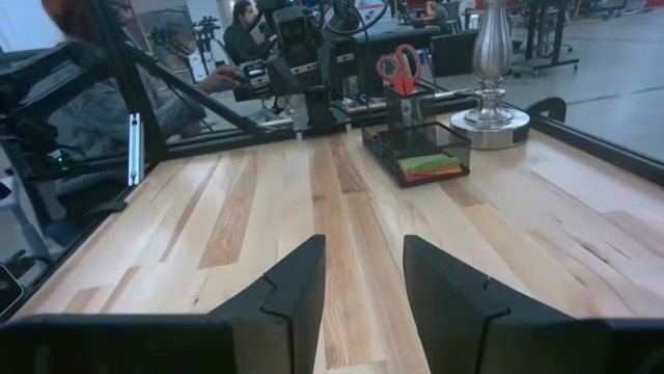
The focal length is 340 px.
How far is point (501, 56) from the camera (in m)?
0.503
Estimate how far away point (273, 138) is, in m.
0.732
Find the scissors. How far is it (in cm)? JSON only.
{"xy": [405, 78], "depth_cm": 54.5}
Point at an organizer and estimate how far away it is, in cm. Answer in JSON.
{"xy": [420, 152], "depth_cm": 49.2}
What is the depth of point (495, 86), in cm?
53.0
